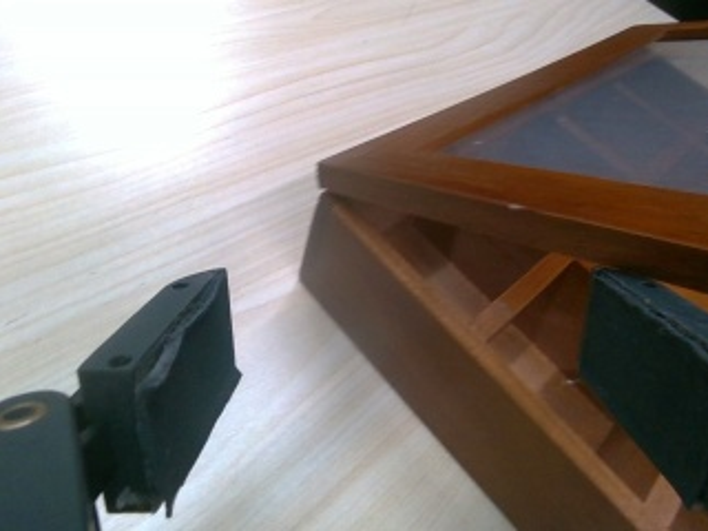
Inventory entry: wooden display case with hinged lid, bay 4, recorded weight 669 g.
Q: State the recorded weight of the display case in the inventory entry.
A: 669 g
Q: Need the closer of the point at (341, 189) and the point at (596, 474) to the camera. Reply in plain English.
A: The point at (596, 474) is closer.
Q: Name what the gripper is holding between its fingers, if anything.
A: Nothing
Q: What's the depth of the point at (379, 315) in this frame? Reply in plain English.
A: 17.1 cm.
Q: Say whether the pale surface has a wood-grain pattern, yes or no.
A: Yes, it does.
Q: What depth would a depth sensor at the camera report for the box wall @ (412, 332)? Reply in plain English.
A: It's about 16.2 cm away.
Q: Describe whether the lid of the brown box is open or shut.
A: The lid is partly open.
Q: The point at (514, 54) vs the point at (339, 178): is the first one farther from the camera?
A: Yes.
